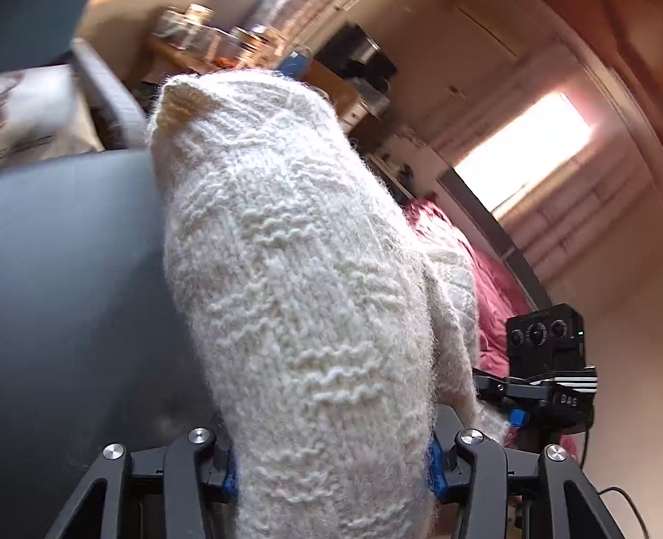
| the spot at pixel <529, 437> observed depth | 17.1 cm. |
| the spot at pixel <179, 468> observed depth | 6.1 cm. |
| the spot at pixel <116, 88> distance from viewpoint | 43.0 cm. |
| lens-to-spot at pixel <521, 292> distance | 240.8 cm. |
| range to the spot at pixel <493, 110> | 213.0 cm. |
